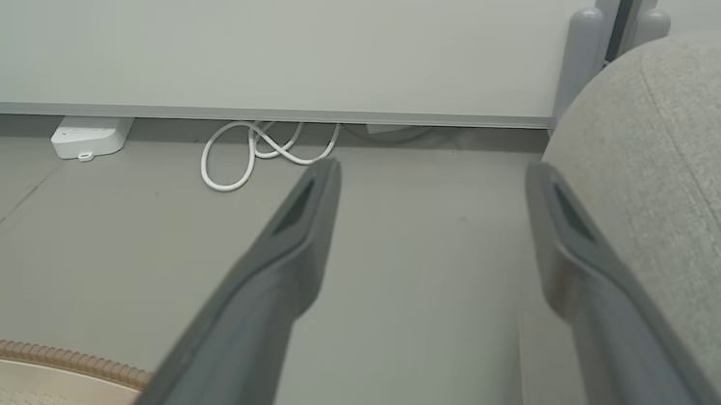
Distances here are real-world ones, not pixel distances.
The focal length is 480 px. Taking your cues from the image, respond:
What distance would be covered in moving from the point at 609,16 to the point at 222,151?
58.6 centimetres

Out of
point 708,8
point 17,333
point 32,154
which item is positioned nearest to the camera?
point 708,8

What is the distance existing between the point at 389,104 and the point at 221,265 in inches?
11.69

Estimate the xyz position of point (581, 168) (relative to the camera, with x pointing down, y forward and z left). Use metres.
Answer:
(-0.018, 0.246, -0.122)

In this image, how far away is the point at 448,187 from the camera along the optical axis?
0.664 meters

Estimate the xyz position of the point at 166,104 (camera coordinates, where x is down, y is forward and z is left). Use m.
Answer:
(-0.144, 0.717, 0.279)

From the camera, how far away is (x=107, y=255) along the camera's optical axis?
0.635 m

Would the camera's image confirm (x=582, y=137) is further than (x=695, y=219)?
Yes

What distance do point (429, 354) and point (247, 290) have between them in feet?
1.478

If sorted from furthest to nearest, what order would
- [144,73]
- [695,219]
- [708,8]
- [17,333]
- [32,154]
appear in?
[32,154] > [144,73] > [17,333] > [708,8] > [695,219]

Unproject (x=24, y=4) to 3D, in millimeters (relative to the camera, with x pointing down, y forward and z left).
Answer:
(-255, 636, 430)

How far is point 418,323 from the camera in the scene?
523 millimetres

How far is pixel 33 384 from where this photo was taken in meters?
0.378

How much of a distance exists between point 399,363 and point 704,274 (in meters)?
0.380

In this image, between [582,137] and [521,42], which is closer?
[582,137]

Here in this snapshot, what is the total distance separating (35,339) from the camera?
0.560 metres

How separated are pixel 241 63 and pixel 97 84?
0.221m

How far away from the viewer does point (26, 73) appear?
0.718m

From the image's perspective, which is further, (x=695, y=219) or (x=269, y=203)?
(x=269, y=203)

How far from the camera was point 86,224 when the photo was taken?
678 mm

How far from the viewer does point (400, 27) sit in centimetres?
57.1

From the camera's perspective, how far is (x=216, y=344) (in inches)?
2.78

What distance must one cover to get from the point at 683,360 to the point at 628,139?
0.612 feet
